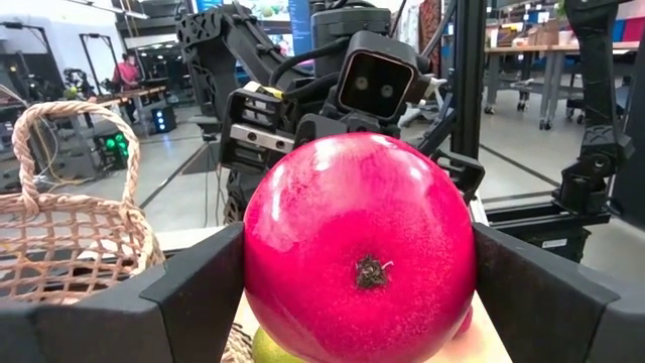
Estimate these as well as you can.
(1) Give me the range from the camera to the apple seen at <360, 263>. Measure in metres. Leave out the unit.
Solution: 0.084
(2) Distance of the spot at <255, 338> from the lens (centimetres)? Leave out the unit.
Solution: 35.3
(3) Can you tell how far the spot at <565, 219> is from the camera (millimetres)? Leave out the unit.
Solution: 581
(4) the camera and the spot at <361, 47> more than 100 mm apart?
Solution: Yes
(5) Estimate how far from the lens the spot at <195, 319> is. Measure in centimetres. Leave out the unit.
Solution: 7.3
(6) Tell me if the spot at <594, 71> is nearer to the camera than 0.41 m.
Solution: No
